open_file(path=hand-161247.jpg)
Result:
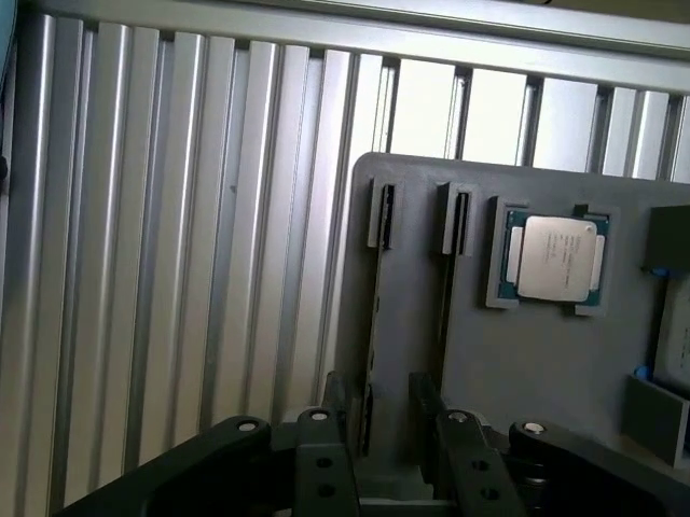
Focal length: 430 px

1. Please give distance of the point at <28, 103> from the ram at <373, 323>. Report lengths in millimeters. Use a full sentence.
The direct distance between the point at <28, 103> and the ram at <373, 323> works out to 218 mm.
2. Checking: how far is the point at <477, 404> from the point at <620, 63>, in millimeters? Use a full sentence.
The Euclidean distance from the point at <477, 404> to the point at <620, 63> measures 204 mm.
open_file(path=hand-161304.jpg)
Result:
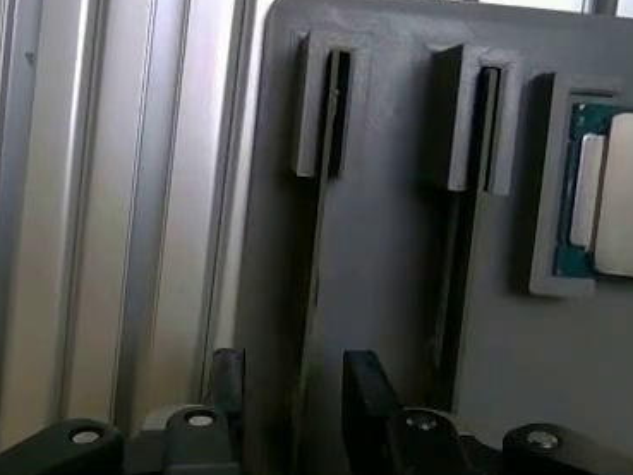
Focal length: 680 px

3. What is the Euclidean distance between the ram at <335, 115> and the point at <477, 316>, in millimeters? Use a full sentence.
The segment joining the ram at <335, 115> and the point at <477, 316> has a length of 71 mm.
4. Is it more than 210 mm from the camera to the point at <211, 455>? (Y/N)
N
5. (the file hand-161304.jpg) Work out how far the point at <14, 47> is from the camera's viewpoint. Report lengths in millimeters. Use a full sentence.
Measured from the camera, the point at <14, 47> is 176 mm away.
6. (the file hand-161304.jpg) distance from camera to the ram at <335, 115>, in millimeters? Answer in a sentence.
The distance between the camera and the ram at <335, 115> comes out to 163 mm.
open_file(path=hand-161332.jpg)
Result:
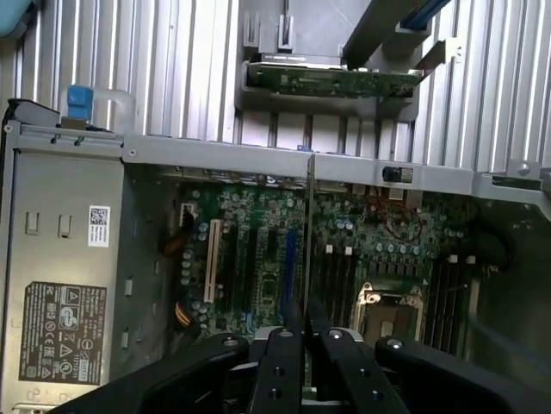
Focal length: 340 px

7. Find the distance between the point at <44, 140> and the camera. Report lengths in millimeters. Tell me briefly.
The point at <44, 140> is at a depth of 204 mm.
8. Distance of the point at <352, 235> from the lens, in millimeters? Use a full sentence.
From the viewpoint of this photo, the point at <352, 235> is 368 mm away.
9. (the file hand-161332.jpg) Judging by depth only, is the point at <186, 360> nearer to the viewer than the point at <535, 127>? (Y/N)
Y
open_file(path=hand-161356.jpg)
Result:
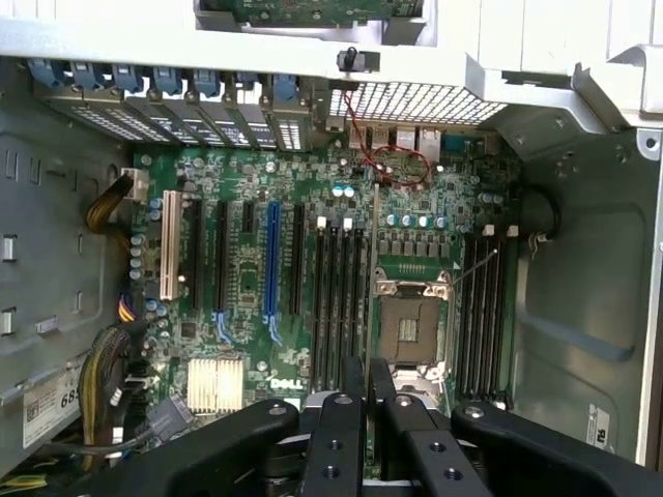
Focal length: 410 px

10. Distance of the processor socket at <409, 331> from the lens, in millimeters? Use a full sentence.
The scene depth at the processor socket at <409, 331> is 344 mm.
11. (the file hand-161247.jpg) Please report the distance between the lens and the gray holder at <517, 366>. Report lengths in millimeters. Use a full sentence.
The camera sees the gray holder at <517, 366> at a depth of 231 mm.
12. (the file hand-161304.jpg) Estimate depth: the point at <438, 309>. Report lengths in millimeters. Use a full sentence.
Along the camera's viewing axis, the point at <438, 309> is 191 mm out.
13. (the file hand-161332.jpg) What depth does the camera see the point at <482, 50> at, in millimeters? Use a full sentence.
In camera coordinates, the point at <482, 50> has a depth of 392 mm.
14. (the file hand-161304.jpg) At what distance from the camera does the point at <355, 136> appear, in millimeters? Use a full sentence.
The distance between the lens and the point at <355, 136> is 181 mm.
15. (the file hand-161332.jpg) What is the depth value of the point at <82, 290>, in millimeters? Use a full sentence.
Seen from the camera, the point at <82, 290> lies at a depth of 213 mm.
